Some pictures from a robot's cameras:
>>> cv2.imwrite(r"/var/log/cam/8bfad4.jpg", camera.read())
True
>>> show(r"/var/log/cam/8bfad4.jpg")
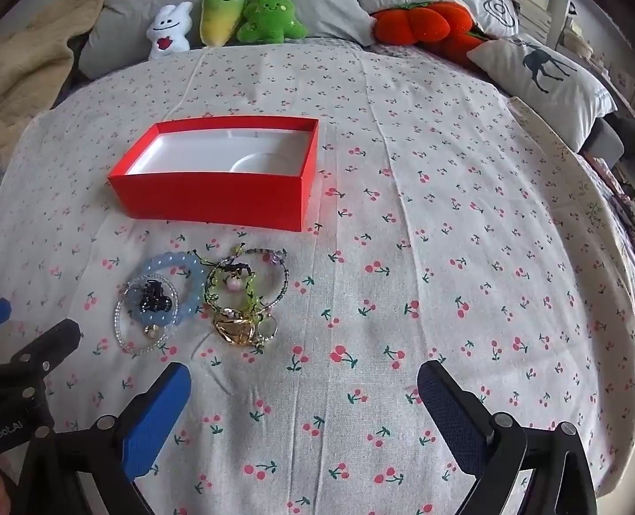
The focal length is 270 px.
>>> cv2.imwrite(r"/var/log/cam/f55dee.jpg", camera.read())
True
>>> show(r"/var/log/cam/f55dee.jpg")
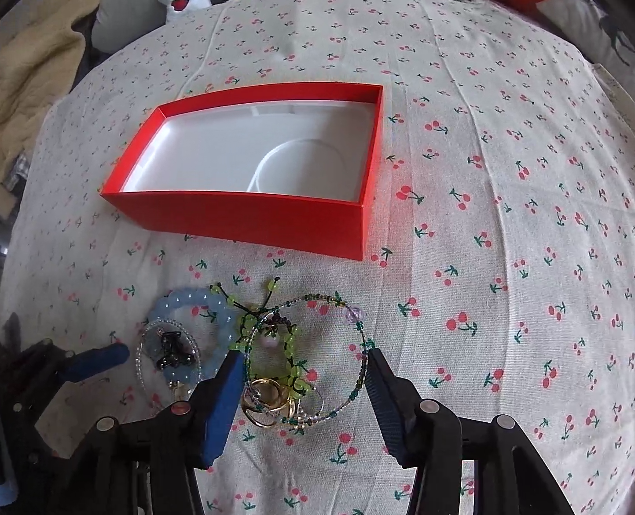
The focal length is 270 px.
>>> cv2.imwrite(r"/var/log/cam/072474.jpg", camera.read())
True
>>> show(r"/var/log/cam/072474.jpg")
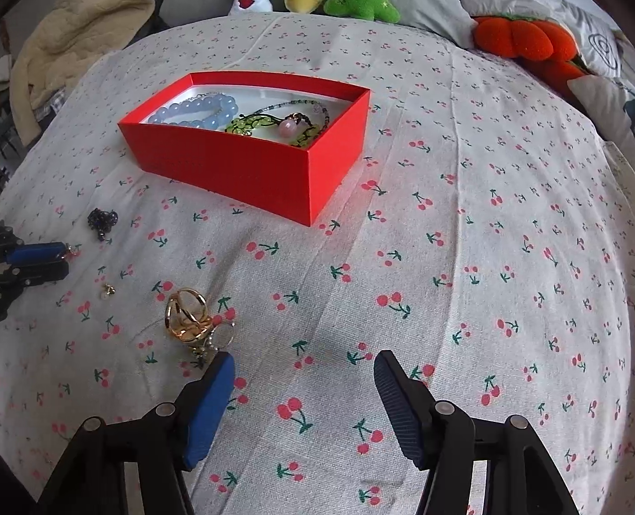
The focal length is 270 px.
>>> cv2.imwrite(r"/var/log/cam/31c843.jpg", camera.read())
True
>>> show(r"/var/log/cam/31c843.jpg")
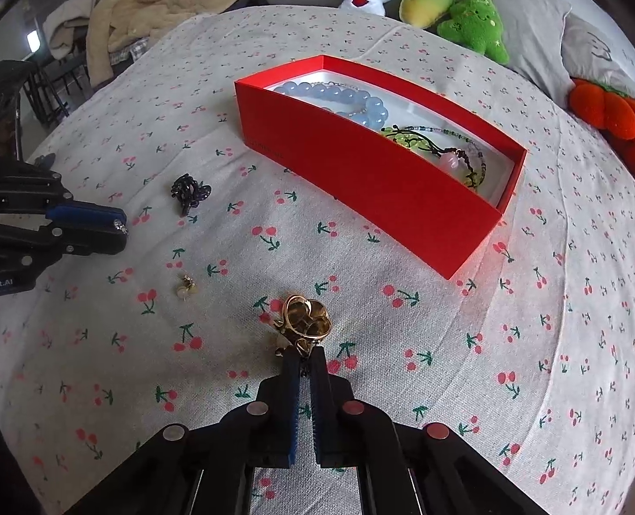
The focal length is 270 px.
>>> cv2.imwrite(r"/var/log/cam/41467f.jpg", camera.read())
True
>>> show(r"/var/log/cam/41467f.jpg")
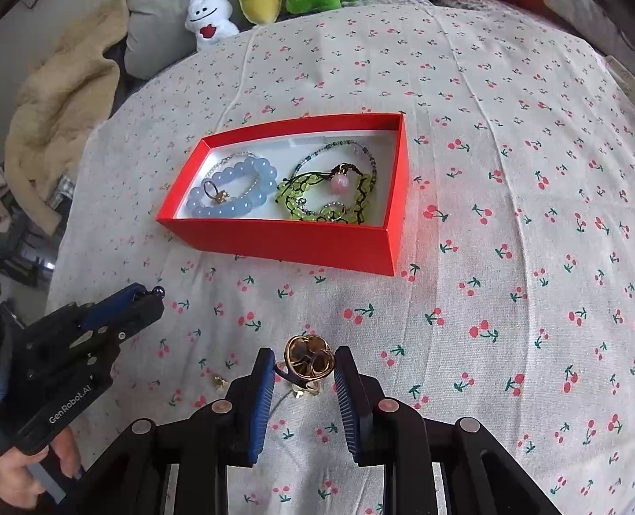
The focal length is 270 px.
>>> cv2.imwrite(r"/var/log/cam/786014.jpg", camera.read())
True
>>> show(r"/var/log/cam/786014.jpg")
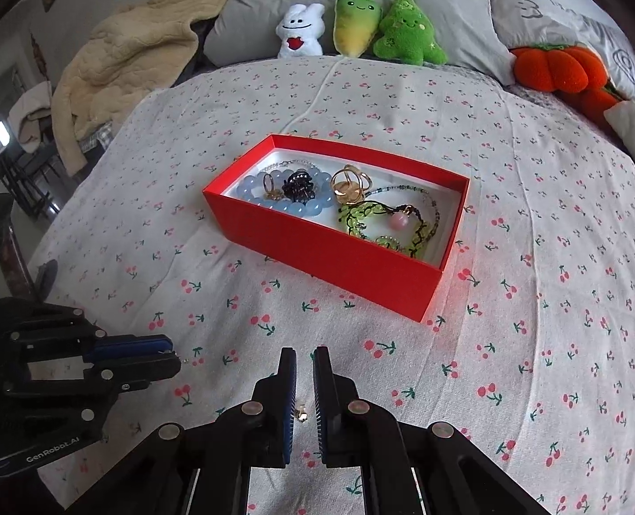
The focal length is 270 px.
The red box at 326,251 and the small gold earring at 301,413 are 0.10 meters apart.
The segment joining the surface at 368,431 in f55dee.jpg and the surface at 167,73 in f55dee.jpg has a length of 0.46 meters.
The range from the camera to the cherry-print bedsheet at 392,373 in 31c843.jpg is 0.11 meters.
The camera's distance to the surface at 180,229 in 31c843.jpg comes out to 0.15 meters.
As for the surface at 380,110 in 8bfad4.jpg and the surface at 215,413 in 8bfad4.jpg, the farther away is the surface at 380,110 in 8bfad4.jpg.
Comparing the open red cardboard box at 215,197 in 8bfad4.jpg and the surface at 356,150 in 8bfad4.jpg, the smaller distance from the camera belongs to the open red cardboard box at 215,197 in 8bfad4.jpg.
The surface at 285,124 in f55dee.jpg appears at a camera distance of 0.16 meters.
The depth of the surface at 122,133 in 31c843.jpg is 0.21 meters.
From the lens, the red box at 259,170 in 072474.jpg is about 0.14 meters away.
